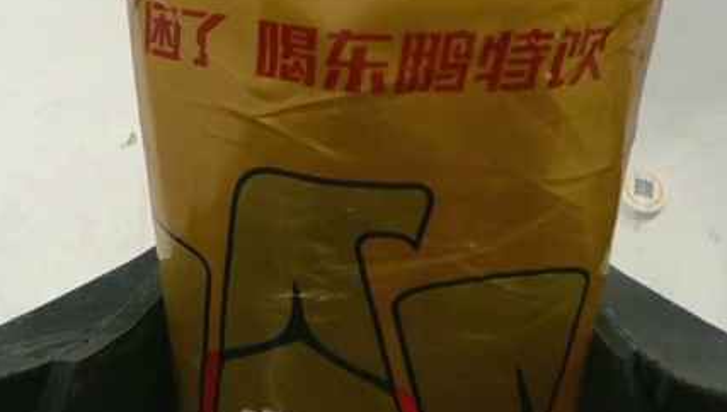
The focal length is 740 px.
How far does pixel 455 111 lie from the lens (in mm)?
69

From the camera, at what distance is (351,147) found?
7.0 cm

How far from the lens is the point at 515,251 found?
0.08 meters

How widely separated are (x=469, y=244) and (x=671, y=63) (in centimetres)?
45.5

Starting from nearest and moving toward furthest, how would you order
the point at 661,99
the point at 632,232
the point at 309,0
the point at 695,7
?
the point at 309,0
the point at 632,232
the point at 661,99
the point at 695,7

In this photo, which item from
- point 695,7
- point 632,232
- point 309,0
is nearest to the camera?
point 309,0

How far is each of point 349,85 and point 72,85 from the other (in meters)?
0.43

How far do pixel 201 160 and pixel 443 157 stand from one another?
0.080ft

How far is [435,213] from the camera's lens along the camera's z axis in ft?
0.24

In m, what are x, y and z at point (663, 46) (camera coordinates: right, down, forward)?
(0.204, -0.108, 0.480)

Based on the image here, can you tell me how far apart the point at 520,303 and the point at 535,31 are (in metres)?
0.03

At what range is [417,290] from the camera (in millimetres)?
76

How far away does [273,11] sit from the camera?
0.07 meters

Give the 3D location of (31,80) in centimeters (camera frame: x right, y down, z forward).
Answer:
(-20.1, -7.7, 45.5)

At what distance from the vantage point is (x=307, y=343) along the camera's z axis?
80mm

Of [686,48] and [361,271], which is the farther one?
[686,48]

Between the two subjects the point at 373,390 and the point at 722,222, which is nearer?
the point at 373,390

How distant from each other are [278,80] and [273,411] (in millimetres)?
37

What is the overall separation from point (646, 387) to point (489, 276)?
18mm

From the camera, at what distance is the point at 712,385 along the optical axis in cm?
6.1

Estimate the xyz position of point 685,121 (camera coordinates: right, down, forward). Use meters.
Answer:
(0.206, -0.053, 0.455)

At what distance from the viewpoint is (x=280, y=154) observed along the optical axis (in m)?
0.07

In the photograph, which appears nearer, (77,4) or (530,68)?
(530,68)
